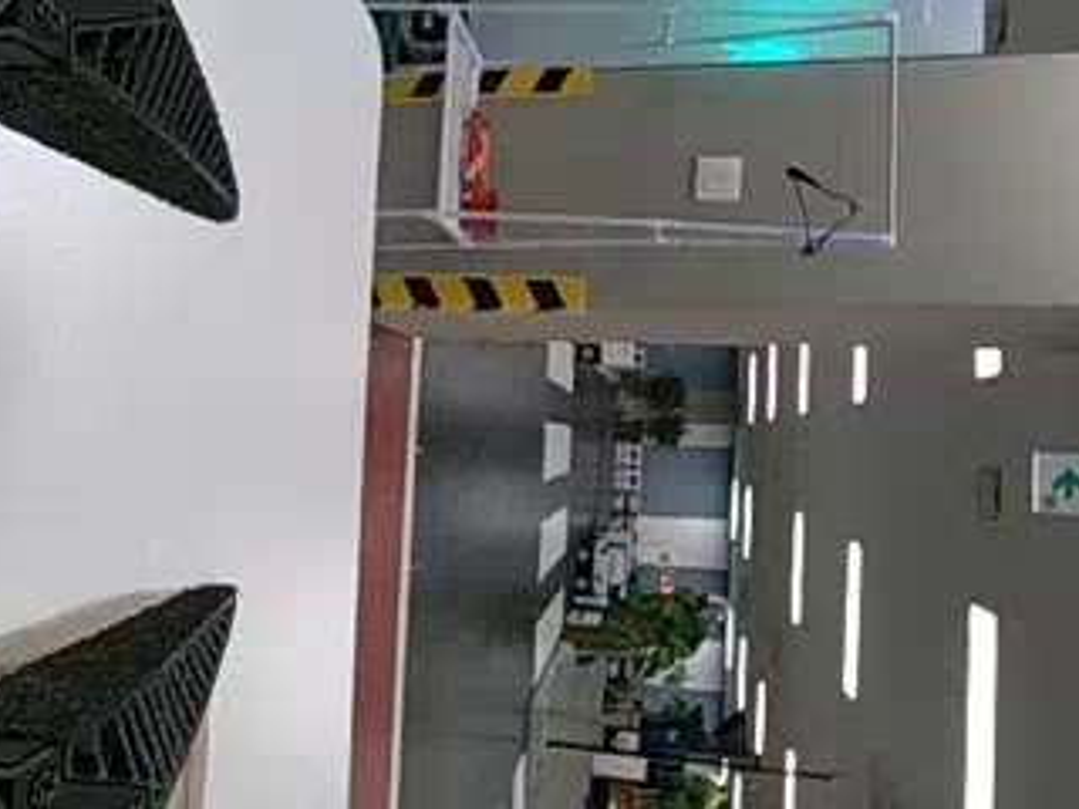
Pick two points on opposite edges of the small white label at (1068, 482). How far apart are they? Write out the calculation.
Physical size ≈ 22.4 cm
Endpoints: (1068, 453), (1068, 514)
Apparent size = 514 - 453 = 61 px
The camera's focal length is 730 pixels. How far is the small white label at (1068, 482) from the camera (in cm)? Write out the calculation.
Distance = focal length · physical size / apparent size = 730 · 22.4 / 61 = 268.1 cm
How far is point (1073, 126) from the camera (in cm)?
189.6
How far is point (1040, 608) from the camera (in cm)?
315.8
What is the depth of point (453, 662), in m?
3.879
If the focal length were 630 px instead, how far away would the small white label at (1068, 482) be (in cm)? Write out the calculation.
Distance = focal length · physical size / apparent size = 630 · 22.4 / 61 = 231.3 cm
